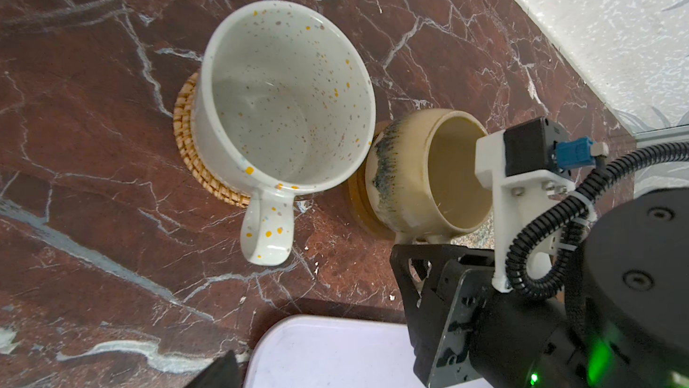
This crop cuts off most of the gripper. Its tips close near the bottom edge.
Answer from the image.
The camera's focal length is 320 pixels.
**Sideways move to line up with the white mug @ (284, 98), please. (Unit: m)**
Left: 0.077m.

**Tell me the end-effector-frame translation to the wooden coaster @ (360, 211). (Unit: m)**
Left: 0.022m, down: 0.053m and forward: 0.183m.

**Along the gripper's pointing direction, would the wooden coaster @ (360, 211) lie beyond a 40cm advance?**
No.

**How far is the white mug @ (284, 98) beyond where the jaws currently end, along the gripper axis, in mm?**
~182mm.

